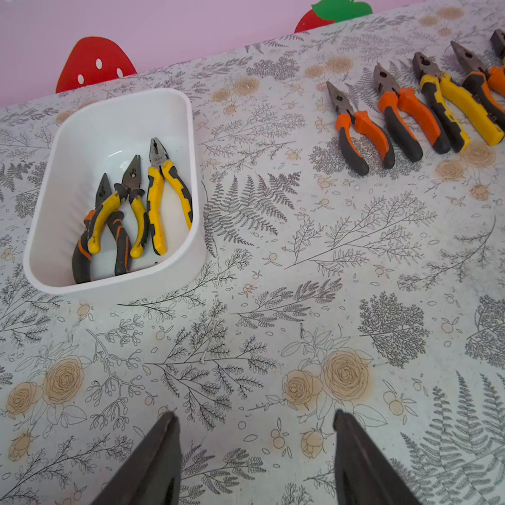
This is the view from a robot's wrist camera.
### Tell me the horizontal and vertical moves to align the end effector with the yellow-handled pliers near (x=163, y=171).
Slide 0.120 m left and 0.026 m up.

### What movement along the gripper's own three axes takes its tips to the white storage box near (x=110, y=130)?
Head 0.188 m left, 0.066 m up and 0.313 m forward.

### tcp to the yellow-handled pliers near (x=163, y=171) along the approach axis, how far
Approx. 0.283 m.

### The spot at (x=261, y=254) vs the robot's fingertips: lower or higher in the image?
In the image, the spot at (x=261, y=254) appears higher than the robot's fingertips.

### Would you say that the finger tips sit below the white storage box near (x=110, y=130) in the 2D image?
Yes.

